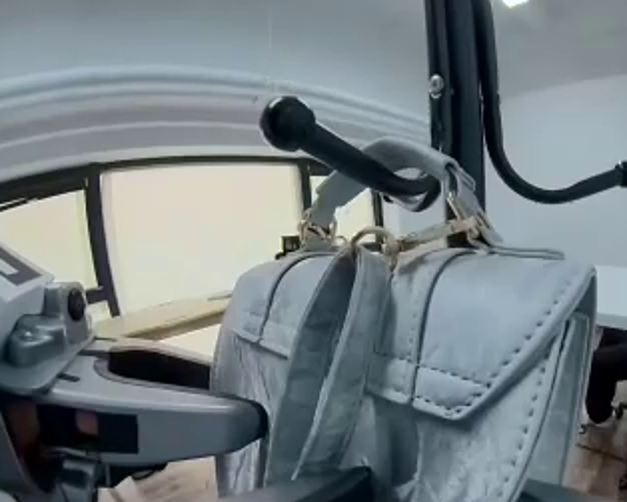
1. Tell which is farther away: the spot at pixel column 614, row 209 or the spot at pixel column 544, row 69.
the spot at pixel column 544, row 69
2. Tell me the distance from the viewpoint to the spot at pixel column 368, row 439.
0.09 meters
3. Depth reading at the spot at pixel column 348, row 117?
2.62 meters
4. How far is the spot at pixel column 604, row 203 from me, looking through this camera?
2.01 meters
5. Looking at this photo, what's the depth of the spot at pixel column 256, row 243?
2.86 meters
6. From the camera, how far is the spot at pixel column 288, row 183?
3.02 meters
